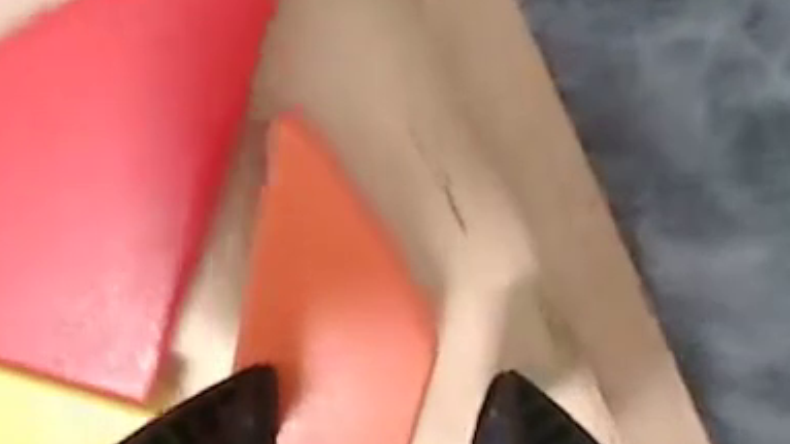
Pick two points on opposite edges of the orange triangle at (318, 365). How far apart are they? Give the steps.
Actual size ~ 2.7 cm
Opposite edges: (238, 352), (428, 383)
Apparent size = sqrt((428 - 238)**2 + (383 - 352)**2) = 193 px
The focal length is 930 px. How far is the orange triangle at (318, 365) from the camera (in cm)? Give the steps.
Distance from the camera = focal length * actual size / apparent size = 930 * 2.7 / 193 = 13.0 cm
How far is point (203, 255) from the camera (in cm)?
12.6
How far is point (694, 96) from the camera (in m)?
0.11
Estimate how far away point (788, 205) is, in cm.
11.3
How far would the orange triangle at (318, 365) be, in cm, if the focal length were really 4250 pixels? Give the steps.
Distance from the camera = focal length * actual size / apparent size = 4250 * 2.7 / 193 = 59.5 cm
